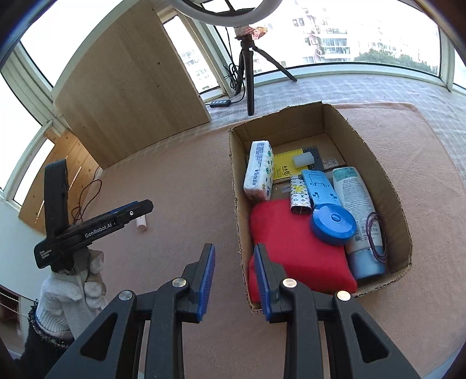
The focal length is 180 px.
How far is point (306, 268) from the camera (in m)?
0.142
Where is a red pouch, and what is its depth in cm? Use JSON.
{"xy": [294, 251], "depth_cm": 15.4}
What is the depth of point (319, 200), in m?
0.186
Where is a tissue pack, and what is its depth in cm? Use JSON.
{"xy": [258, 170], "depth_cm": 21.3}
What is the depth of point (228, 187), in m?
0.301
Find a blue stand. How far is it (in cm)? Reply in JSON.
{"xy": [320, 187], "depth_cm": 20.8}
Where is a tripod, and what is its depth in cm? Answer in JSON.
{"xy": [247, 61], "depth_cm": 31.0}
